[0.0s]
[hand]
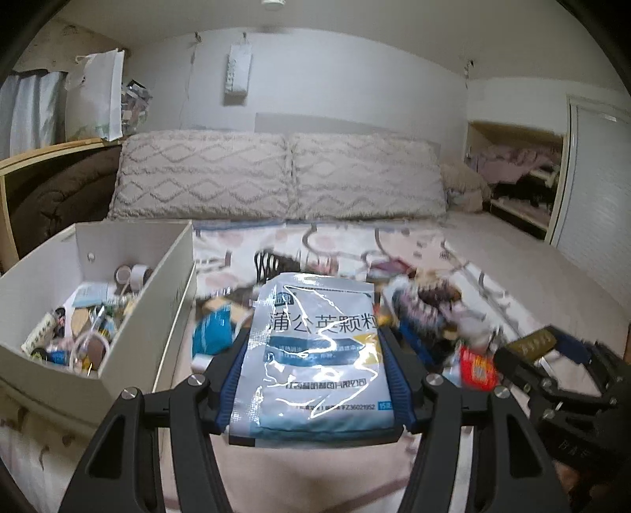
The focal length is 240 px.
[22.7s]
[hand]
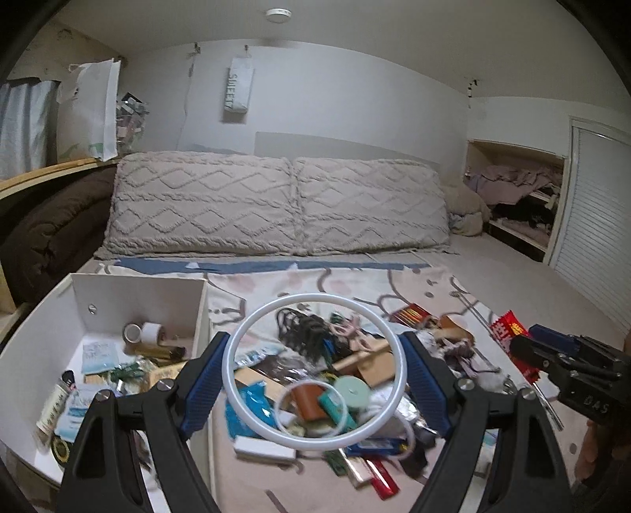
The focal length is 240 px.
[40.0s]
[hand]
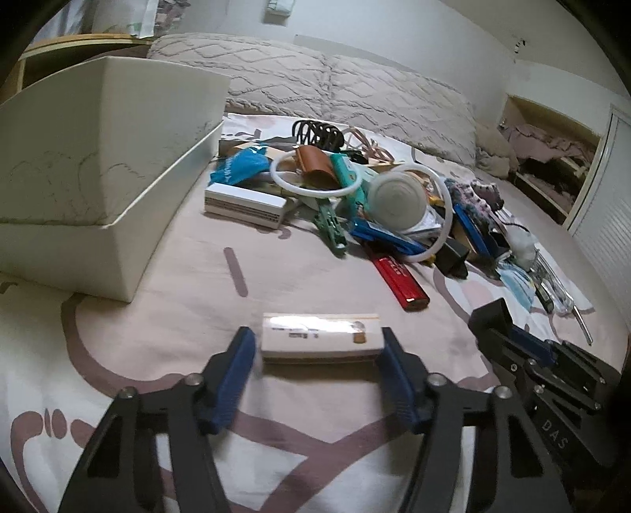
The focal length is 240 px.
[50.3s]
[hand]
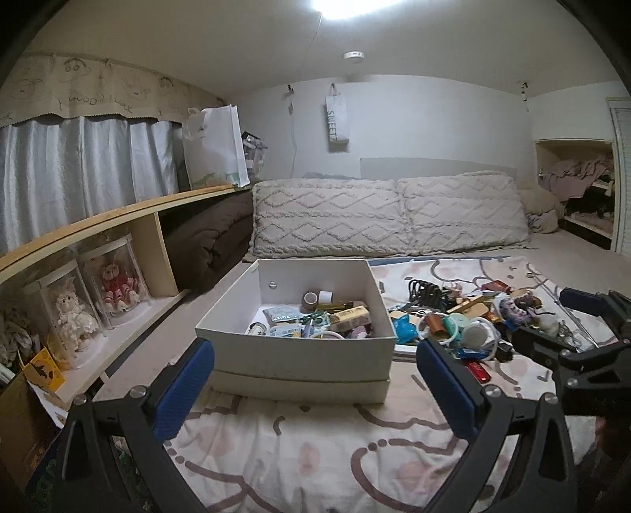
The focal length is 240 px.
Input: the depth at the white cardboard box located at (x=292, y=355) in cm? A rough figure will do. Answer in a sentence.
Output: Seen from the camera, the white cardboard box located at (x=292, y=355) lies at a depth of 28 cm.
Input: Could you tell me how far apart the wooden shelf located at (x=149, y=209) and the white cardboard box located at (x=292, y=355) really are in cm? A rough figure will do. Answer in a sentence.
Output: The estimated distance from the white cardboard box located at (x=292, y=355) to the wooden shelf located at (x=149, y=209) is 52 cm.
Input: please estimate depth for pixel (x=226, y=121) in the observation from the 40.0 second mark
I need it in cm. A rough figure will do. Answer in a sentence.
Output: The camera is separated from pixel (x=226, y=121) in the observation from the 40.0 second mark by 39 cm.
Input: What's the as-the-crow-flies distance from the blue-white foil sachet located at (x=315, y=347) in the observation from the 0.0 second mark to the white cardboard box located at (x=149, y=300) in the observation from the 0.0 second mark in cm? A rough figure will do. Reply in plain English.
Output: Straight-line distance, the blue-white foil sachet located at (x=315, y=347) in the observation from the 0.0 second mark to the white cardboard box located at (x=149, y=300) in the observation from the 0.0 second mark: 16 cm.
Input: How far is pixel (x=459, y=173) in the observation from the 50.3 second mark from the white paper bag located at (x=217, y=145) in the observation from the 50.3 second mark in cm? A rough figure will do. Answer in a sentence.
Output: Pixel (x=459, y=173) in the observation from the 50.3 second mark and the white paper bag located at (x=217, y=145) in the observation from the 50.3 second mark are 139 cm apart.
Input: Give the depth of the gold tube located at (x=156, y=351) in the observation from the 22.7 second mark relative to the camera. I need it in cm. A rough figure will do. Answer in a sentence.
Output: Looking through the camera, the gold tube located at (x=156, y=351) in the observation from the 22.7 second mark is about 27 cm away.
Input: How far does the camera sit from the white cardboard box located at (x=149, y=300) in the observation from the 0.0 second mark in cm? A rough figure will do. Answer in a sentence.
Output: The range from the camera to the white cardboard box located at (x=149, y=300) in the observation from the 0.0 second mark is 18 cm.
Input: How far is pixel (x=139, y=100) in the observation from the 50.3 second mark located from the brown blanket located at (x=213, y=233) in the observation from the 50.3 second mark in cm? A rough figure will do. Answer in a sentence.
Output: A straight line from pixel (x=139, y=100) in the observation from the 50.3 second mark to the brown blanket located at (x=213, y=233) in the observation from the 50.3 second mark would be 72 cm long.
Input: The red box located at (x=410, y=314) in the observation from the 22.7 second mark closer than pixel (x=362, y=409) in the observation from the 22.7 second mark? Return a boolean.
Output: false
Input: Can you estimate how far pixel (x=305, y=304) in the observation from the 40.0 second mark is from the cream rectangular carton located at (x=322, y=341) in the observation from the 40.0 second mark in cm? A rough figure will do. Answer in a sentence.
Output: The vector from the cream rectangular carton located at (x=322, y=341) in the observation from the 40.0 second mark to pixel (x=305, y=304) in the observation from the 40.0 second mark has a length of 4 cm.
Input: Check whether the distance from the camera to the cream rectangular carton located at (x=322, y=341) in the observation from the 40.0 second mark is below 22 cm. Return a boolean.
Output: true
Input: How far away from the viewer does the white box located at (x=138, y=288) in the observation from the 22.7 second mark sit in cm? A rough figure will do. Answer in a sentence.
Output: The white box located at (x=138, y=288) in the observation from the 22.7 second mark has a depth from the camera of 29 cm.
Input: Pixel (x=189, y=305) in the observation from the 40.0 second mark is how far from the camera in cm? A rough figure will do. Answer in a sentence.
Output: By my estimate, pixel (x=189, y=305) in the observation from the 40.0 second mark is 11 cm from the camera.
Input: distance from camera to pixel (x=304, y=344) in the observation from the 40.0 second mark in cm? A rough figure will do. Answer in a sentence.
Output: In camera coordinates, pixel (x=304, y=344) in the observation from the 40.0 second mark has a depth of 10 cm.
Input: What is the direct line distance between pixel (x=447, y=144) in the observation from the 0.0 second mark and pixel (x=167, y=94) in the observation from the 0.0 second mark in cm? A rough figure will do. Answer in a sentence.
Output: Measured point to point, pixel (x=447, y=144) in the observation from the 0.0 second mark and pixel (x=167, y=94) in the observation from the 0.0 second mark are 175 cm apart.
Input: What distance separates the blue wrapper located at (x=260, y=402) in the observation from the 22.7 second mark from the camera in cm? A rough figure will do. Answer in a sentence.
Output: By my estimate, the blue wrapper located at (x=260, y=402) in the observation from the 22.7 second mark is 24 cm from the camera.
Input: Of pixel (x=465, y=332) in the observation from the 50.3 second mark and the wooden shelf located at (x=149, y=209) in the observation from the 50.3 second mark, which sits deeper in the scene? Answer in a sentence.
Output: Between pixel (x=465, y=332) in the observation from the 50.3 second mark and the wooden shelf located at (x=149, y=209) in the observation from the 50.3 second mark, the one lying at greater depth is the wooden shelf located at (x=149, y=209) in the observation from the 50.3 second mark.
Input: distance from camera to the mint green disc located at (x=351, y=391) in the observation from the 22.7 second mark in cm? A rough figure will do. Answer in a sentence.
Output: Along the camera's viewing axis, the mint green disc located at (x=351, y=391) in the observation from the 22.7 second mark is 26 cm out.
